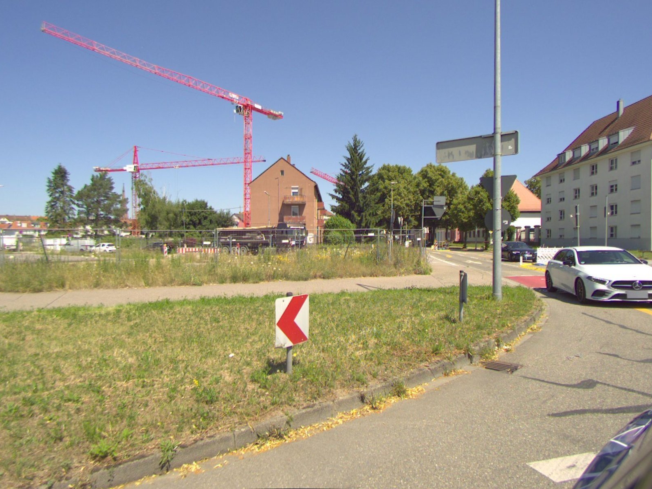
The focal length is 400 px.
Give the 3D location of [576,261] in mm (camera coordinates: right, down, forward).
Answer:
(6773, 420, 11470)

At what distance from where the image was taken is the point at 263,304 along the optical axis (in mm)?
9016

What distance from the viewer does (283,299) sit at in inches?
370

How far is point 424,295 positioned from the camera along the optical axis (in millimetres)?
10292

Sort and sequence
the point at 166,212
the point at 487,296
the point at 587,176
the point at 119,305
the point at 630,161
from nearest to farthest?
1. the point at 119,305
2. the point at 487,296
3. the point at 630,161
4. the point at 587,176
5. the point at 166,212

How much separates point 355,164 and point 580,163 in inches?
1278

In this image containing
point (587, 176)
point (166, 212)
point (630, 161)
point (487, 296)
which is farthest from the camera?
point (166, 212)

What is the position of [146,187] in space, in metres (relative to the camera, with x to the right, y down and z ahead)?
(-30.92, -9.48, 67.73)

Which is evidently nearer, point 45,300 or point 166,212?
point 45,300

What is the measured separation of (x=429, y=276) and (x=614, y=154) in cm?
4989

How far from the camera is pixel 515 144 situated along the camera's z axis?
32.4ft

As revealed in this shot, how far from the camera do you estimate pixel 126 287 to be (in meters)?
12.8

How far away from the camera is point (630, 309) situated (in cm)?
952

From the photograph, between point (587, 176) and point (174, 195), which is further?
point (174, 195)

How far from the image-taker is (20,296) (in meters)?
10.9

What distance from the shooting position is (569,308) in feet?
32.1

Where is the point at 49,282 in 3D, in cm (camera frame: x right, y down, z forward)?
(-863, 113, 1208)

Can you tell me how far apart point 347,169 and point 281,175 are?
48.7 feet

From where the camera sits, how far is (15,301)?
33.4 ft

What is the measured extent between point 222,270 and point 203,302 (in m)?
5.18

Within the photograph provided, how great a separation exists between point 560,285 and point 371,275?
643cm

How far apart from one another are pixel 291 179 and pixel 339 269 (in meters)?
43.3

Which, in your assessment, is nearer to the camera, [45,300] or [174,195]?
[45,300]
